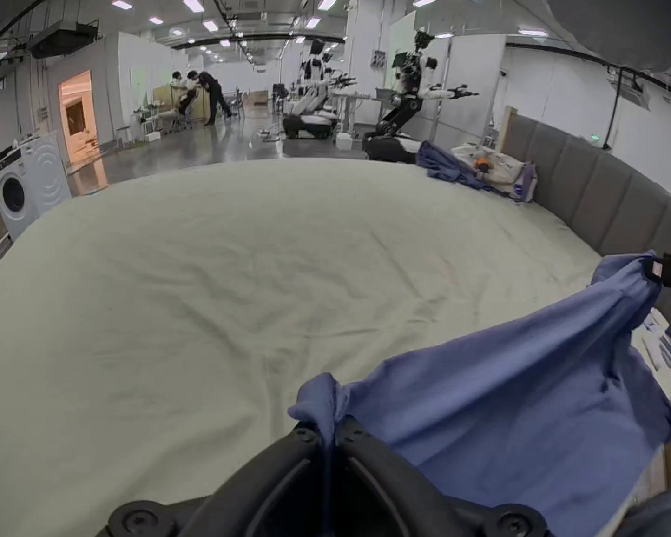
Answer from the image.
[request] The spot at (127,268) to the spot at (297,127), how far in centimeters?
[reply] 377.9
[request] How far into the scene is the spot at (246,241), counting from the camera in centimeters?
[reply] 40.9
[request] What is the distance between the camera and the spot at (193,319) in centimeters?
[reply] 27.2
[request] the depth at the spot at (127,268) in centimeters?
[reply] 33.8
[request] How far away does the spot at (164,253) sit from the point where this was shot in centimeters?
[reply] 37.3
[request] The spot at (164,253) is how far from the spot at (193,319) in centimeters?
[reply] 17.5
